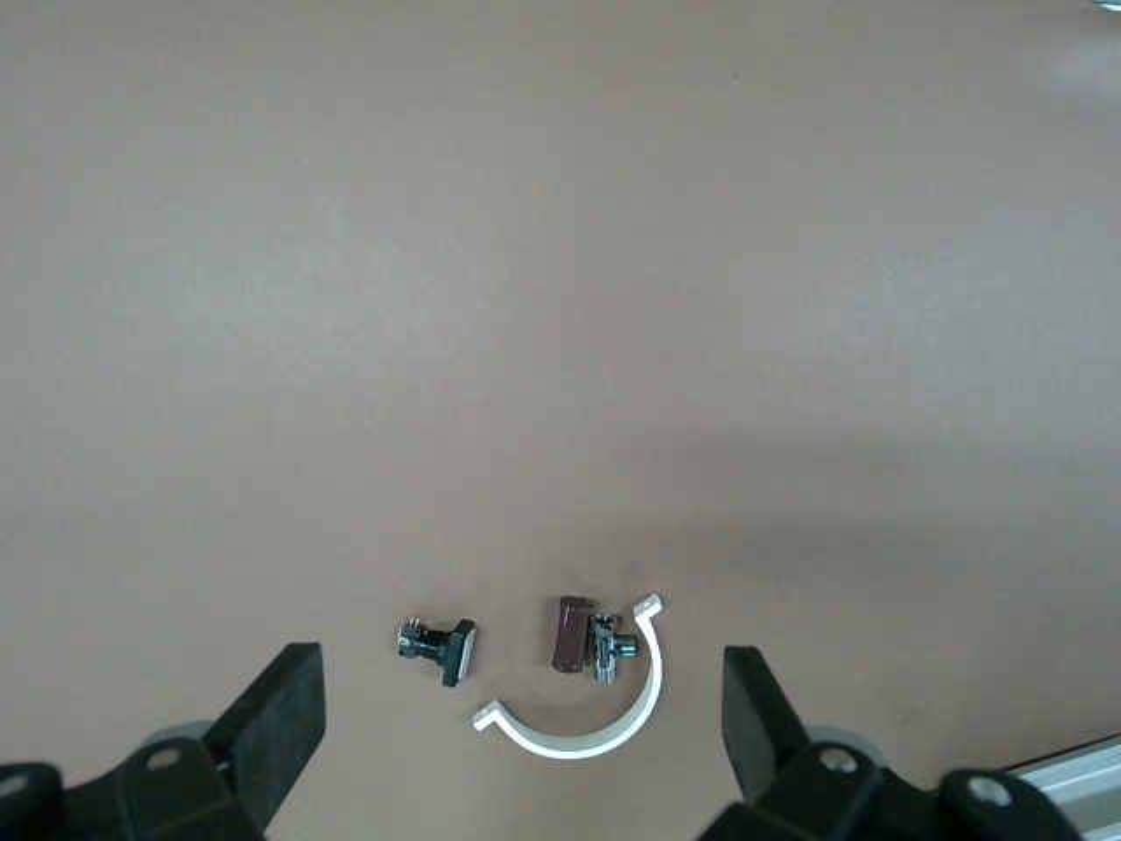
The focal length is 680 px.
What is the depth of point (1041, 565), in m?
0.623
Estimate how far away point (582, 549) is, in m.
0.606
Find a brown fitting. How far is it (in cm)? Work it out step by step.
Location: (568, 631)
Edge pixels: (568, 673), (577, 599)
Apparent size = sqrt((577 - 568)^2 + (673 - 599)^2) = 75 px
Actual size ≈ 6.6 cm
Depth = focal length * actual size / apparent size = 680 * 6.6 / 75 = 59.8 cm
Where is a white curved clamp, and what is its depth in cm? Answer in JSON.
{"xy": [596, 734], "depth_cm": 61.9}
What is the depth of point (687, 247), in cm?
58.3
